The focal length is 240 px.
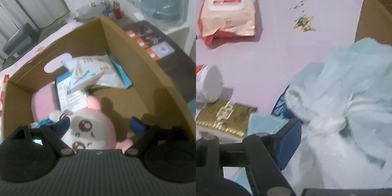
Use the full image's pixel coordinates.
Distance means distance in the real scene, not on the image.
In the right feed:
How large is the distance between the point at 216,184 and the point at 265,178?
0.016 metres

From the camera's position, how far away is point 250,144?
0.324ft

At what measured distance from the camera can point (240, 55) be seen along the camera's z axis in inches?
16.45

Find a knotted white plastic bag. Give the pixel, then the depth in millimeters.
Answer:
(354, 80), 221 millimeters

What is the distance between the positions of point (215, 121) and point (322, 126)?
14.7 centimetres

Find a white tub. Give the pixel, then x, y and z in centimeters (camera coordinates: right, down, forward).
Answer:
[196,83], at (-12.7, -1.5, 28.8)

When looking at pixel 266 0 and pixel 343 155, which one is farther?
pixel 266 0

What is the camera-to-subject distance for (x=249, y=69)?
0.396m

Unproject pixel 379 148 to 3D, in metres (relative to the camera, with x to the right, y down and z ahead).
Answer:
(0.071, 0.045, 0.193)

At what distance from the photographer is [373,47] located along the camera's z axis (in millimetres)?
261

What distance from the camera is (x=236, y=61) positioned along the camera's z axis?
0.406 metres

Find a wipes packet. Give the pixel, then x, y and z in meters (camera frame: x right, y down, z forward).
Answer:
[228,13], at (-0.130, -0.152, 0.416)

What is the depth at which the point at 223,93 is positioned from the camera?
1.171 ft

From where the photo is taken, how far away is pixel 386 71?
229 millimetres

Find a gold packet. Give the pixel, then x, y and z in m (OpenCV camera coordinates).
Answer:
[224, 117], at (-0.089, 0.026, 0.295)

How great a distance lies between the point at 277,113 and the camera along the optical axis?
0.305 meters

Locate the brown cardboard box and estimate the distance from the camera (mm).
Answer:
(389,29), 306 mm

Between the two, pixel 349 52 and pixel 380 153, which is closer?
pixel 380 153

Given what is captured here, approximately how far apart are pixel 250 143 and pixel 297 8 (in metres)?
0.493

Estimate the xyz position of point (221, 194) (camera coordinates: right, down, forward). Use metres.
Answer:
(-0.022, 0.028, 0.064)

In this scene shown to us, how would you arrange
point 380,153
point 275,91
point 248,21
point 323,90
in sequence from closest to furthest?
point 380,153 < point 323,90 < point 275,91 < point 248,21

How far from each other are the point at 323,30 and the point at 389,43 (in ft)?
0.644
